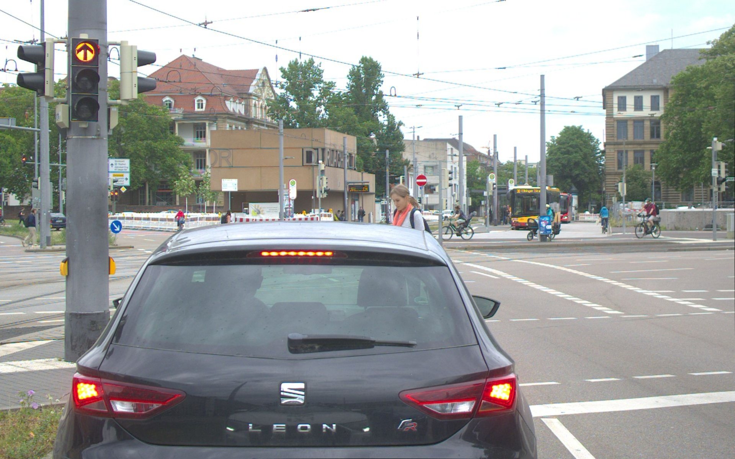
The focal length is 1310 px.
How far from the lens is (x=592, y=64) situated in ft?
119

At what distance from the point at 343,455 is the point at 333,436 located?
8 cm

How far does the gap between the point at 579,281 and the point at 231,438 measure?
24.6m

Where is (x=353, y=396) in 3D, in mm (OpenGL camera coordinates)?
(-38, -549, -4220)

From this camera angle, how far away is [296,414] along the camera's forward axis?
4.17 m

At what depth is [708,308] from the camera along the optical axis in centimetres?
2182

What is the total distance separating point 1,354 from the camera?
1396 centimetres

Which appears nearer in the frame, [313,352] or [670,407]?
[313,352]

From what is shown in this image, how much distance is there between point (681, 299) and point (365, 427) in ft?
66.6

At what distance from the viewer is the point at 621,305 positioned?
22017 mm

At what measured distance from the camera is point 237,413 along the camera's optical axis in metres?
4.23

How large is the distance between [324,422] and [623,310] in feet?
57.5

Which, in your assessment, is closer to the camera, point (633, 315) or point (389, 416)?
point (389, 416)

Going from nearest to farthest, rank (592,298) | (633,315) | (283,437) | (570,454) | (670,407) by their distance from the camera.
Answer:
(283,437)
(570,454)
(670,407)
(633,315)
(592,298)

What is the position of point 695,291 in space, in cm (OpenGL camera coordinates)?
(649, -130, -2572)

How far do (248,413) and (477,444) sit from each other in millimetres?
774

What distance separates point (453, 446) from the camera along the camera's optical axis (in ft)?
14.1

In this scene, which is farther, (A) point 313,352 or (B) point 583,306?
(B) point 583,306

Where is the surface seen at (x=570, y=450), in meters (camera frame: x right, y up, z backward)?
(1.32, -1.43, -8.39)

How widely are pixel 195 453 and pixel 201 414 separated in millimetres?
125

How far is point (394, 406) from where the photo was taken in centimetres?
421

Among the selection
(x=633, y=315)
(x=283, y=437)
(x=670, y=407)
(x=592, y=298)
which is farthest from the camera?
(x=592, y=298)

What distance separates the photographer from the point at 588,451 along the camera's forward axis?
8.41 m
